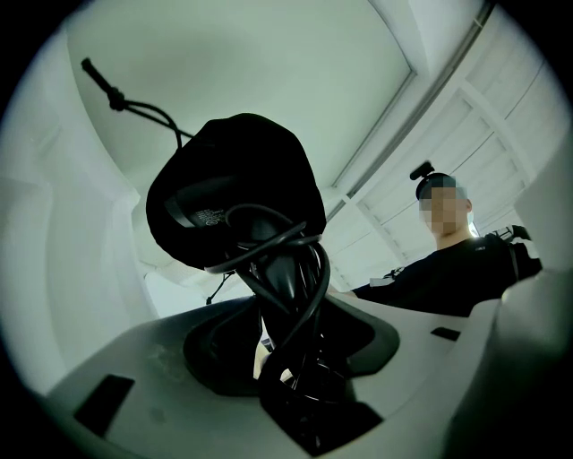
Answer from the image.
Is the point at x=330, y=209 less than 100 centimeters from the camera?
no
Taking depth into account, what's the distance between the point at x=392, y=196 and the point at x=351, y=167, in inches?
Around 26.0 inches, point to point.
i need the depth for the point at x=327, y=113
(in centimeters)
Its depth is about 60.0 centimeters.
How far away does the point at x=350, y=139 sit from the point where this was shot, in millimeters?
Depth: 979 millimeters.
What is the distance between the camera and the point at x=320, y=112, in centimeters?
Depth: 57.3 centimeters.
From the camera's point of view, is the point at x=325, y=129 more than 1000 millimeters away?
no
